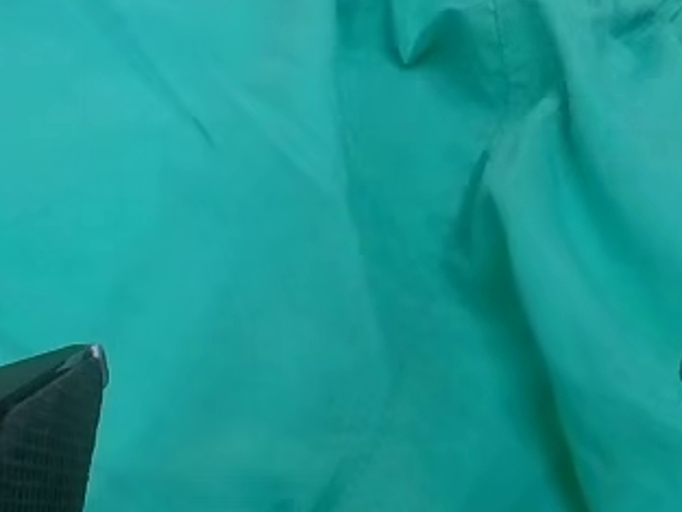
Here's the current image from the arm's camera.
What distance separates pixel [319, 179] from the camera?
22 cm or so.
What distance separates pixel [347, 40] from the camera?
27 cm or so.
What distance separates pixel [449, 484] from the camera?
18 cm or so.
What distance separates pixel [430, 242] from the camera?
22 cm or so.
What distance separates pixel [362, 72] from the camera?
26 cm or so.
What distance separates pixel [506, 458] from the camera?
18 cm or so.
